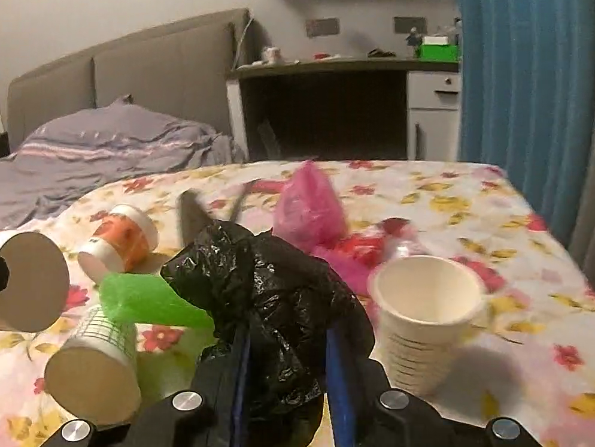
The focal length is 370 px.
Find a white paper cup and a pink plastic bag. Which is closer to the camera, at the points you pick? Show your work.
White paper cup: pixel (431, 299), depth ≈ 23.4 cm
Pink plastic bag: pixel (307, 219), depth ≈ 36.4 cm
Depths: 23.4 < 36.4
Answer: white paper cup
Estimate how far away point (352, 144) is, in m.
1.604
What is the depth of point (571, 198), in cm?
50.8
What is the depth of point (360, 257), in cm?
32.1
